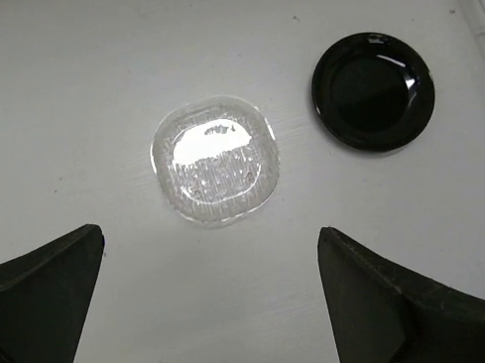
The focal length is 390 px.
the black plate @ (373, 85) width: 14.8 cm
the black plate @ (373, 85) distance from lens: 47.6 cm
